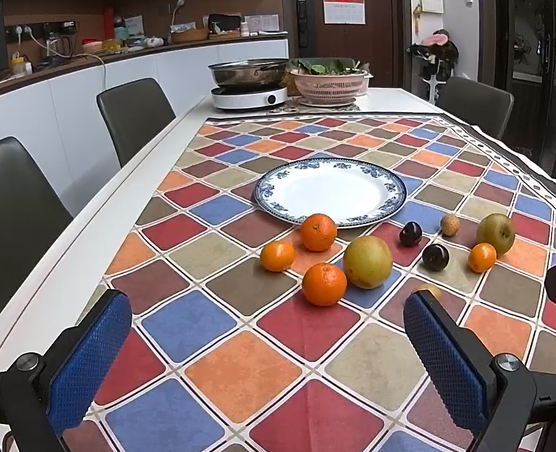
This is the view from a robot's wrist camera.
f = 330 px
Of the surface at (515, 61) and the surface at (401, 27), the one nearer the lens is the surface at (515, 61).
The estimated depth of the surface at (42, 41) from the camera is 118 cm.
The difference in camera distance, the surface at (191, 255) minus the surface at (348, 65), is -73 cm.
